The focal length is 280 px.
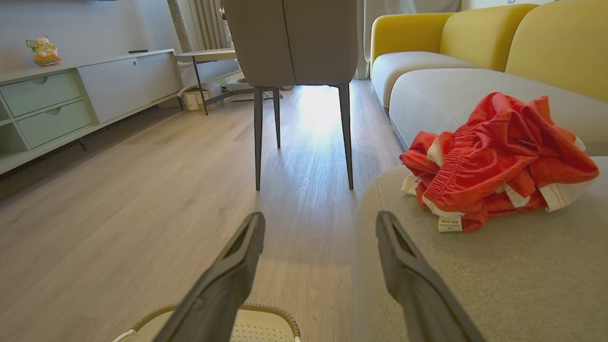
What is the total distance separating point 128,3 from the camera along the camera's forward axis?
7.655 feet

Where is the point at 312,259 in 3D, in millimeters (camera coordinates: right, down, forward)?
(26, 248, 763)

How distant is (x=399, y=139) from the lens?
1515 millimetres

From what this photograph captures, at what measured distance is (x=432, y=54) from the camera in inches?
77.46

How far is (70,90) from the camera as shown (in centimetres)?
148.3

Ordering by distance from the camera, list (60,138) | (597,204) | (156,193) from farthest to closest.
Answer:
(60,138)
(156,193)
(597,204)

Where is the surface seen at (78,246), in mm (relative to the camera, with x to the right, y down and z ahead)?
(-736, 247, 914)

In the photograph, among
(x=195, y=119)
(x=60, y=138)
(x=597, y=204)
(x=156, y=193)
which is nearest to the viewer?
(x=597, y=204)

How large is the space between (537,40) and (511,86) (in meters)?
0.50

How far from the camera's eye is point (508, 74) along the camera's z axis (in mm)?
1110

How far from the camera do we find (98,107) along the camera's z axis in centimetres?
163.1

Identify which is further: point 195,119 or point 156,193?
point 195,119

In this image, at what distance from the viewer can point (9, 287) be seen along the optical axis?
771 millimetres

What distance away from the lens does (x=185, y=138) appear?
6.118 ft

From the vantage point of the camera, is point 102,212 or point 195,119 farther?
point 195,119

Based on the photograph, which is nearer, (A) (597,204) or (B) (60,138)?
(A) (597,204)

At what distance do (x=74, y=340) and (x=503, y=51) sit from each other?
2.12 meters

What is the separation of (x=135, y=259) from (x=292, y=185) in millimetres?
590

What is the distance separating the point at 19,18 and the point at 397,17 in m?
2.55

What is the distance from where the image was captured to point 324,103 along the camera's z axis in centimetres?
241.2

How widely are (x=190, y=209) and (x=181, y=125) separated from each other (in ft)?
4.29

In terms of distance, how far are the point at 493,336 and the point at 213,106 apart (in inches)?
109.64

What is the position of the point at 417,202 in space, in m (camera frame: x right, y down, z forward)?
(0.155, 0.043, 0.367)
